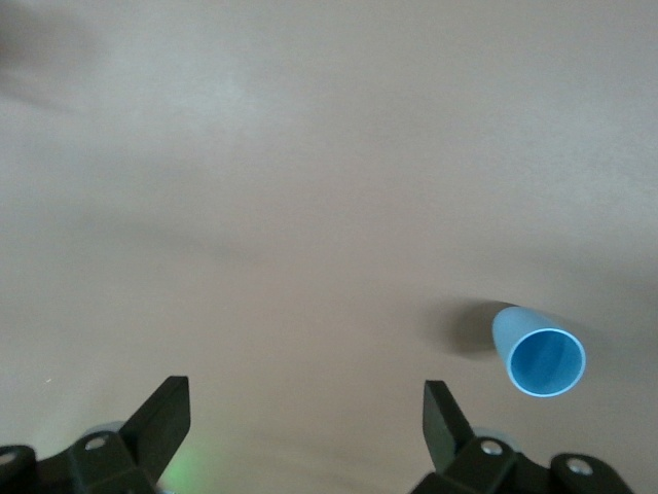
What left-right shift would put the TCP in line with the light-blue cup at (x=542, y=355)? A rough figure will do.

261 mm to the right.

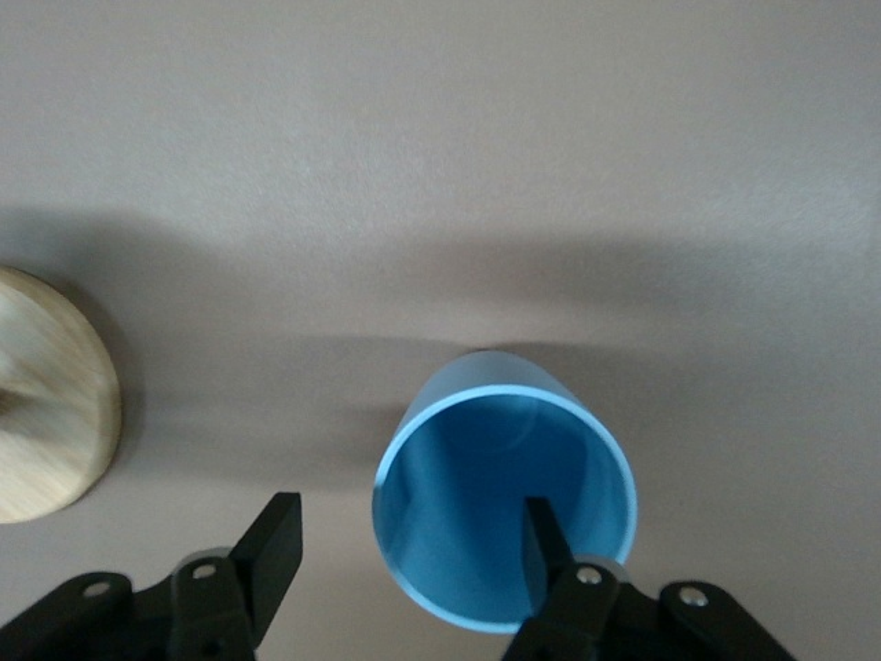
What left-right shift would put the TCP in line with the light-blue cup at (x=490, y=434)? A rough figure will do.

32 mm to the right.

